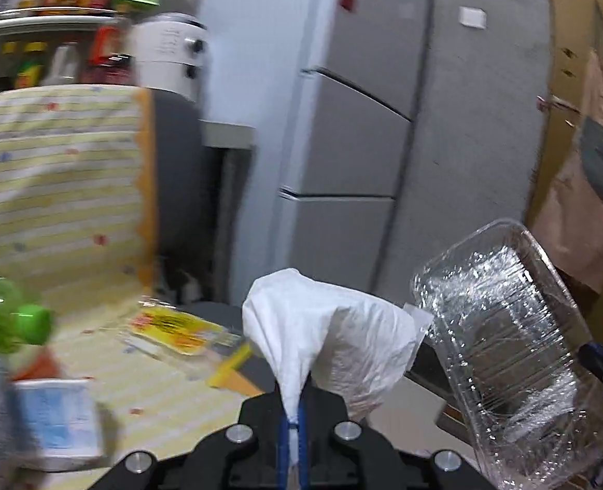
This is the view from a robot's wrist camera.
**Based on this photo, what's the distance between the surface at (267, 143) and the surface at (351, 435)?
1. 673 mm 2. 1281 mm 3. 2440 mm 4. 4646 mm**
1

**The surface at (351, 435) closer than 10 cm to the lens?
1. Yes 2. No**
1

